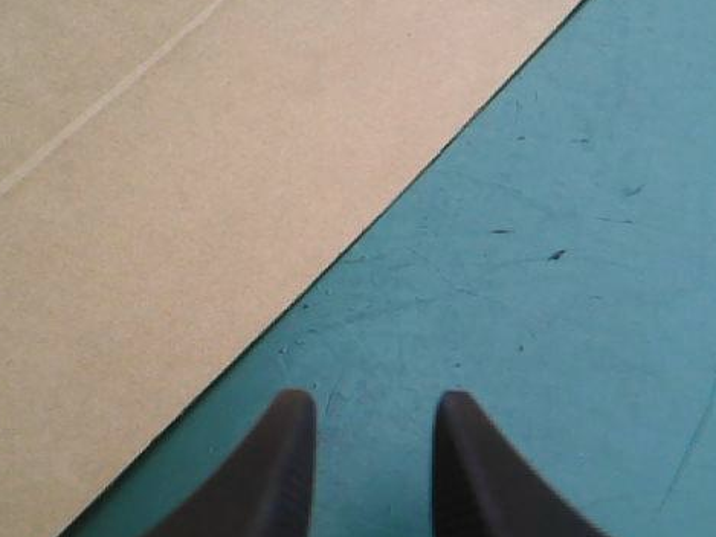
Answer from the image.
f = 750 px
The range from the camera to pixel (634, 228) is 23 centimetres.
The distance from the camera to pixel (645, 99) is 25 centimetres.
Along the camera's viewing axis, pixel (232, 125) is 25 centimetres out.
Pixel (145, 479) sits 21 centimetres from the camera.
Pixel (153, 118) is at a depth of 25 centimetres.
The vector from pixel (232, 125) to pixel (634, 228) has a length of 13 centimetres.
